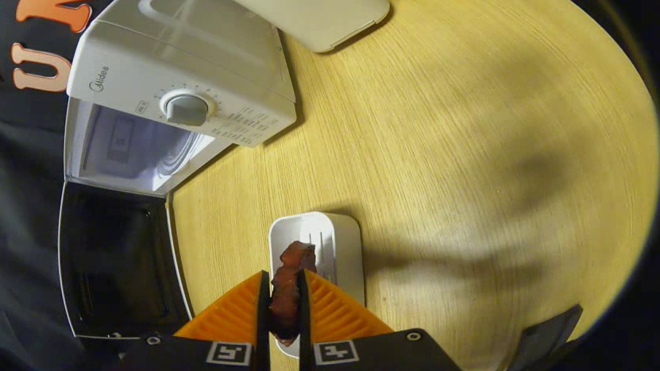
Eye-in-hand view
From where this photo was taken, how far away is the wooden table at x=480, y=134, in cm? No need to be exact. It's about 18 centimeters away.
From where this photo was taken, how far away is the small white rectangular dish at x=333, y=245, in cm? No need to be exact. It's about 19 centimeters away.
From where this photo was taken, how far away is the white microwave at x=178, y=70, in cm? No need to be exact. It's about 15 centimeters away.
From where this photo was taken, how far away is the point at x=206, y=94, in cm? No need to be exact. It's about 19 centimeters away.
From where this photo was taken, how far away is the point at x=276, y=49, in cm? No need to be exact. It's about 28 centimeters away.
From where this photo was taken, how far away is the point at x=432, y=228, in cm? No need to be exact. It's about 20 centimeters away.
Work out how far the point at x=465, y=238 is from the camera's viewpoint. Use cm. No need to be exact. Close to 18 centimeters.
